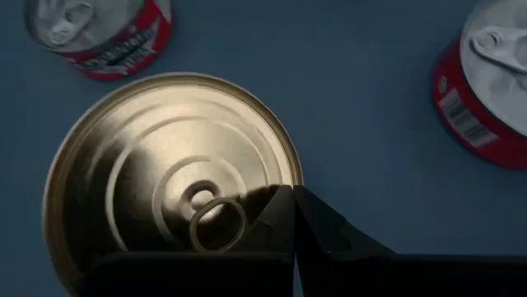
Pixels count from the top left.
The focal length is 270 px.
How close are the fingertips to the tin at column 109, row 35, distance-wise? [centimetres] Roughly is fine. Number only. 14
